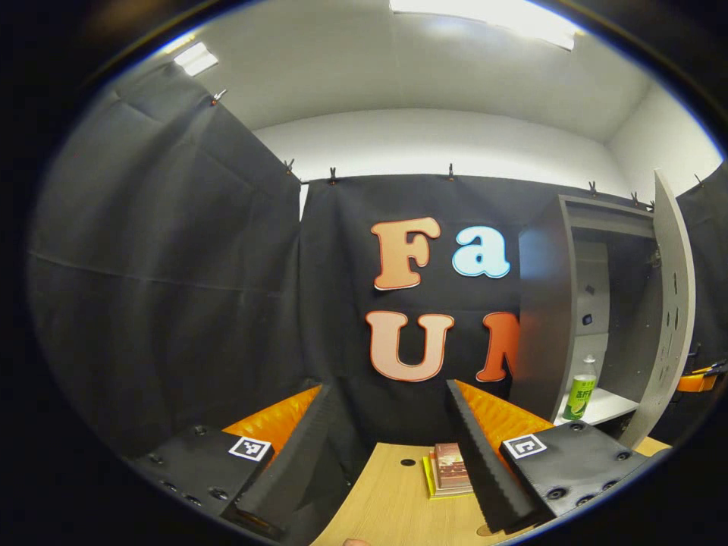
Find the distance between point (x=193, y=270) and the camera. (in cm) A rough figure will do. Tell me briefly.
About 50 centimeters.
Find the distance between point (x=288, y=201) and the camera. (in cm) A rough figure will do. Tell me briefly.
About 92 centimeters.
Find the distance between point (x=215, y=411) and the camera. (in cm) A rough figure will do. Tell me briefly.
About 45 centimeters.
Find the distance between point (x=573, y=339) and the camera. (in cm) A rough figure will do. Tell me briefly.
About 34 centimeters.
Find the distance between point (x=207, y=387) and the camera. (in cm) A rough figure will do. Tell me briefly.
About 46 centimeters.
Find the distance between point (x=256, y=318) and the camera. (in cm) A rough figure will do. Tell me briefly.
About 70 centimeters.
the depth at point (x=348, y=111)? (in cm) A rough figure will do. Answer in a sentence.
The camera is 177 centimeters from point (x=348, y=111).
